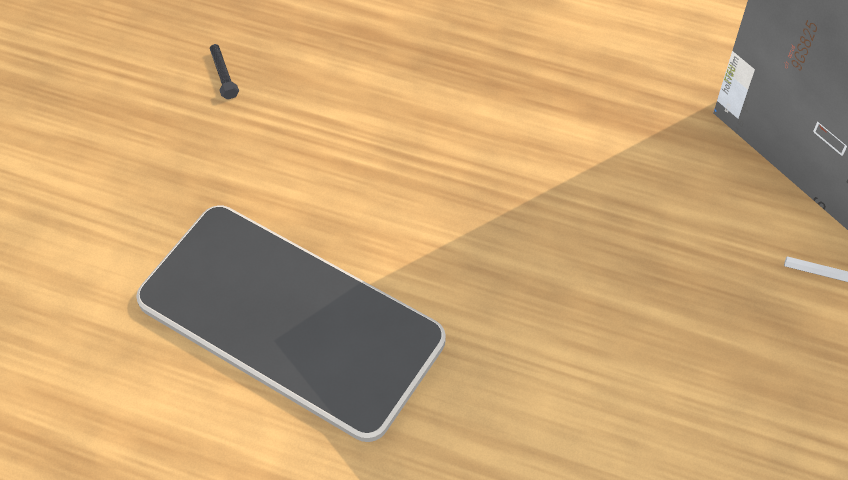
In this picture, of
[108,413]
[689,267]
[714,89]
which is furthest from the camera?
[714,89]

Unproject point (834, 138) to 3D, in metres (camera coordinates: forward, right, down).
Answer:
(0.622, 0.210, -0.052)

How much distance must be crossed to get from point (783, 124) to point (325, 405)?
0.285 metres

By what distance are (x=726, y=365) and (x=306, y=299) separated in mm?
217

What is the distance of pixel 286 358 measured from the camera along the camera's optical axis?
61.1 cm

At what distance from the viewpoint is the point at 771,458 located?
1.930 feet

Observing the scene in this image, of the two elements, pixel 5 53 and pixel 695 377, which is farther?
pixel 5 53

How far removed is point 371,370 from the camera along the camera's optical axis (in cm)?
60.7

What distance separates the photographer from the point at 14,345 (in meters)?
0.626

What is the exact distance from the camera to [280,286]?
63.3 cm

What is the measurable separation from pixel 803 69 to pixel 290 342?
0.962 feet

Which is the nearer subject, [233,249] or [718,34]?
[233,249]

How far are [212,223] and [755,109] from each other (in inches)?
11.86

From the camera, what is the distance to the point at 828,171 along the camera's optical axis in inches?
25.24

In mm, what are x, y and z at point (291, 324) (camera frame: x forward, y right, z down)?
(621, -68, 43)

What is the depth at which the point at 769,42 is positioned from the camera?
2.043ft

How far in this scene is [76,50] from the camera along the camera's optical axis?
2.396 feet

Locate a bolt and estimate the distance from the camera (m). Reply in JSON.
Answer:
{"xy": [223, 74], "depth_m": 0.709}
